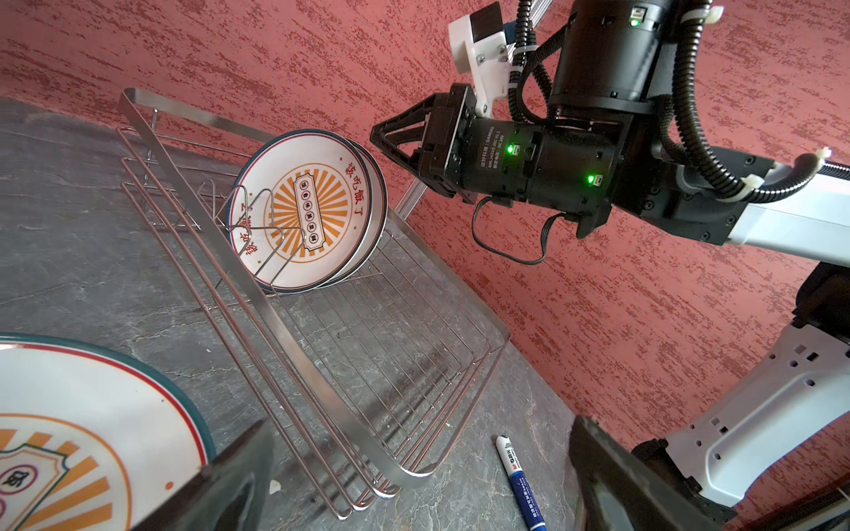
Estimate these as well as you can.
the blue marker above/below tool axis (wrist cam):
down 29.8 centimeters
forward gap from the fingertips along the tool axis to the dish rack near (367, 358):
22.8 centimeters
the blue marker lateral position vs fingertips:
right 12.3 centimeters
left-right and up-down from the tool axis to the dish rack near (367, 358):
left 6.5 centimeters, down 18.2 centimeters
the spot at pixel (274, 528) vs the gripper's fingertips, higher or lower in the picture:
lower
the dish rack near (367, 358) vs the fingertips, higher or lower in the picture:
higher
